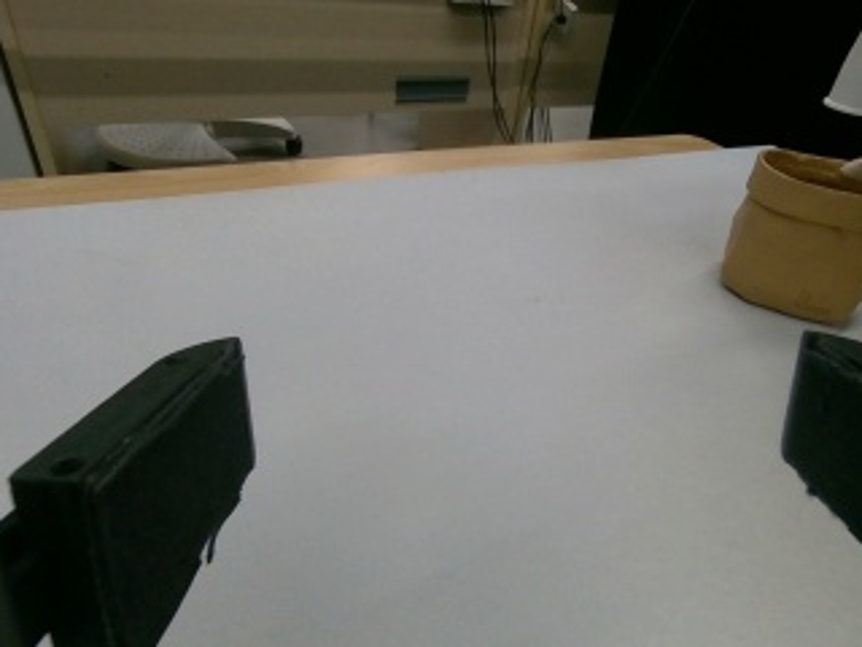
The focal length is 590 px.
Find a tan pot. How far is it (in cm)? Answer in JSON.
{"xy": [809, 225], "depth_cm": 30.8}
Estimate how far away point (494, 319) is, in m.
0.303
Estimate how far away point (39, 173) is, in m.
1.199
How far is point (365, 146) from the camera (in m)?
2.161
